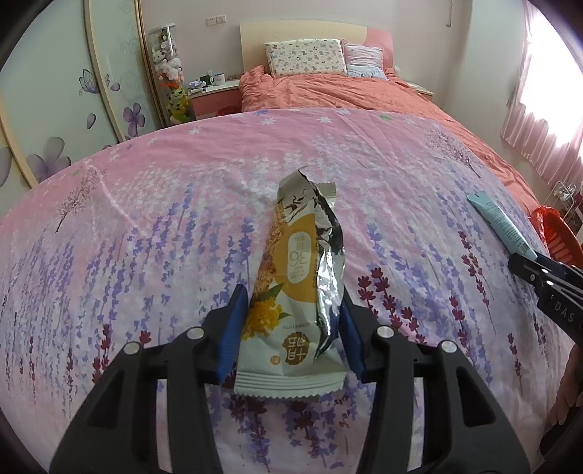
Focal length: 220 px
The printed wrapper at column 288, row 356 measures 0.040 m across.
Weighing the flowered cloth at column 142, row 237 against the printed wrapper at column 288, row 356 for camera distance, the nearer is the printed wrapper.
